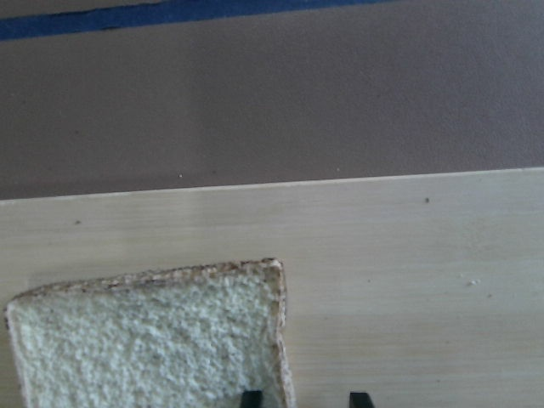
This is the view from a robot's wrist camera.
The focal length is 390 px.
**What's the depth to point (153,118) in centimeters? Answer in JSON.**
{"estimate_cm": 17.7}

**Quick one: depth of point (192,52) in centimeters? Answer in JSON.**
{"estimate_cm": 17.5}

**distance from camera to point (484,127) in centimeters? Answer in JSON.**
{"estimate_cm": 16.5}

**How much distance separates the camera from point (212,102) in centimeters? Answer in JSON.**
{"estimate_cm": 17.4}

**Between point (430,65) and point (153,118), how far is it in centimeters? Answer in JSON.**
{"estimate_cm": 12.3}

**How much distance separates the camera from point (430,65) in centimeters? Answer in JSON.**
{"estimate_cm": 16.7}

